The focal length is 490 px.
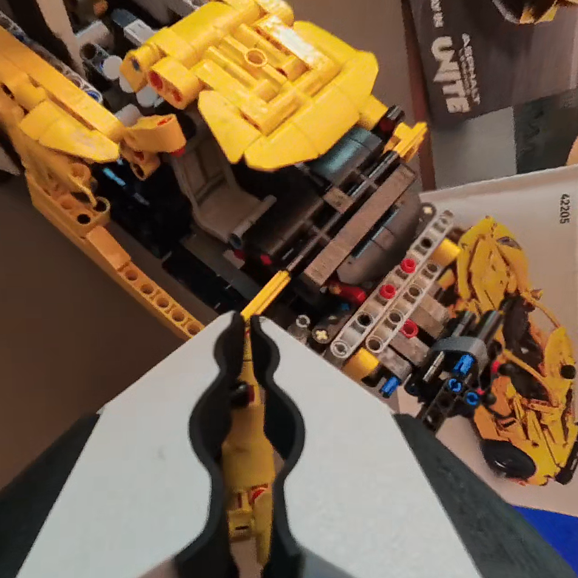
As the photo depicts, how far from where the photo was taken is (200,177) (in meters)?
0.17

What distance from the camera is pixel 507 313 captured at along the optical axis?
369 mm

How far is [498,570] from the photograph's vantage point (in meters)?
0.06

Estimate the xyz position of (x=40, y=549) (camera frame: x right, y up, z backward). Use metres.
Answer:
(-0.036, -0.037, -0.062)

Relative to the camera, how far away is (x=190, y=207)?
0.18 meters

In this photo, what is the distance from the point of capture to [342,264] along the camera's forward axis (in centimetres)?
17.1

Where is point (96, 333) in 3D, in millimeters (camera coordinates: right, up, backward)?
(-104, -24, -255)

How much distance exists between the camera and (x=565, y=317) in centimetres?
34.9

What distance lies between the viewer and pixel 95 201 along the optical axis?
174mm

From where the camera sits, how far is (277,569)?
0.232 feet

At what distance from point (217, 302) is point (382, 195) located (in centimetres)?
7.0

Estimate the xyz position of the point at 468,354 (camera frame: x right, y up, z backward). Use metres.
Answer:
(0.063, -0.024, -0.177)

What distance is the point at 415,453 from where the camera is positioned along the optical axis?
84 millimetres
